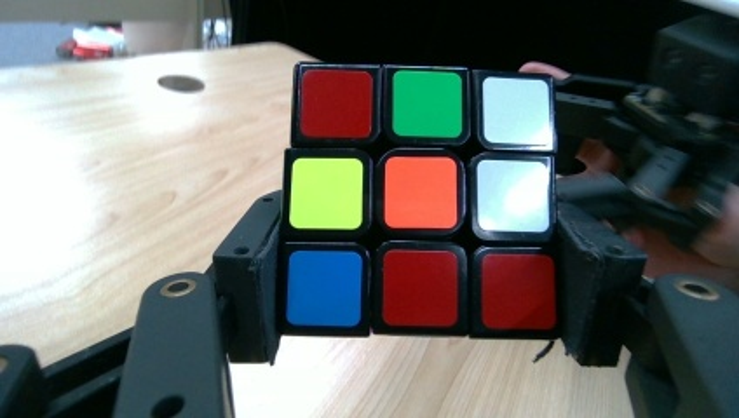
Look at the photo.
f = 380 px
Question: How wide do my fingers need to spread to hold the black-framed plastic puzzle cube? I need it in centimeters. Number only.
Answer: 6.0

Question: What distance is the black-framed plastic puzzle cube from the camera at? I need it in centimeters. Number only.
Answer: 8.4

